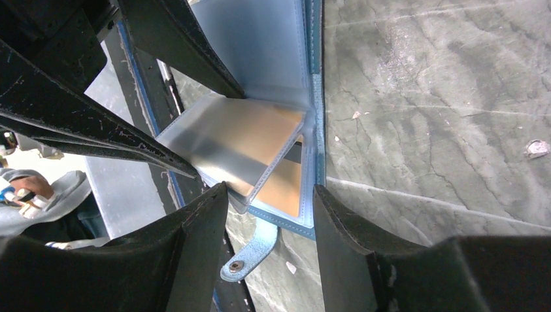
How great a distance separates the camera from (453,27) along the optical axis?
0.101m

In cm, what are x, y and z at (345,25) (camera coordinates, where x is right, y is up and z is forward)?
(3.2, 6.0, 13.0)

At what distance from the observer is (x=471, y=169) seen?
0.357 feet

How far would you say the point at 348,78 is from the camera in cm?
13.6

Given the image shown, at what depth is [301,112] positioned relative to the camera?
0.155 m

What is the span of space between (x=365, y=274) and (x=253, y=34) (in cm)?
14.4

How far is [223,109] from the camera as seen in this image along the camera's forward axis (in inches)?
7.13

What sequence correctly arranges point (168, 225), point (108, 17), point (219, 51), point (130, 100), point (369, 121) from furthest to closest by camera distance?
point (130, 100) > point (219, 51) > point (108, 17) > point (369, 121) > point (168, 225)

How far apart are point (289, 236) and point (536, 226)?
0.438ft

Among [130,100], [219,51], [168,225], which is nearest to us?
[168,225]

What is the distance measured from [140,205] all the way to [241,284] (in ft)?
0.769

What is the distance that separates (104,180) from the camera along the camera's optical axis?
21.56 inches

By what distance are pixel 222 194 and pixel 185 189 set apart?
0.600ft

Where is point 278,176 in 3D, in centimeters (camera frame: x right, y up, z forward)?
(0.2, -1.3, 17.8)

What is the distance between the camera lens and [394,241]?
0.073 metres

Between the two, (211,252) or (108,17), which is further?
(108,17)

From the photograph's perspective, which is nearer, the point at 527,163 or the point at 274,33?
the point at 527,163

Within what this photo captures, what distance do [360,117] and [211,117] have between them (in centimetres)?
9.4

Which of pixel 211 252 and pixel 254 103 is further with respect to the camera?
pixel 254 103

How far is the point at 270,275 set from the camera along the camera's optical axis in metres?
0.229

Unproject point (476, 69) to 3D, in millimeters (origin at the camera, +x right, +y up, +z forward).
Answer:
(72, 31, 99)

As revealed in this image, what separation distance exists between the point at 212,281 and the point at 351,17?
12.8 cm

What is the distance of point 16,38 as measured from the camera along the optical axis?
0.390 ft
